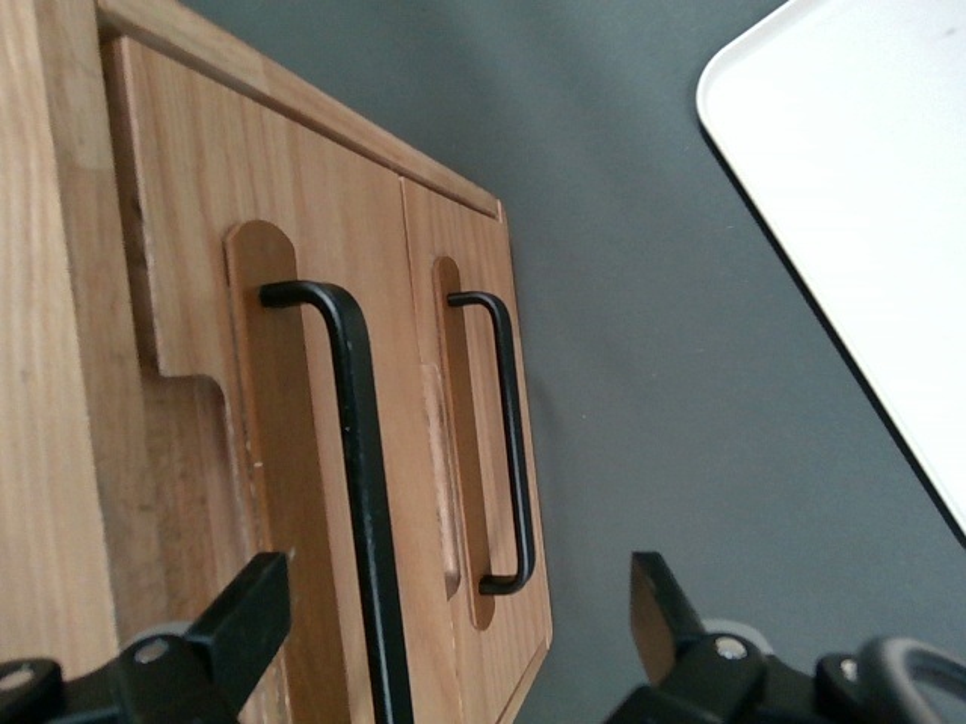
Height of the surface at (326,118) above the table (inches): 9
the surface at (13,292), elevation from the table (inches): 13
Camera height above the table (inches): 16
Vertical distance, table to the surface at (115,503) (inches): 13
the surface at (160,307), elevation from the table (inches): 12
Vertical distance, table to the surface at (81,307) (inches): 13
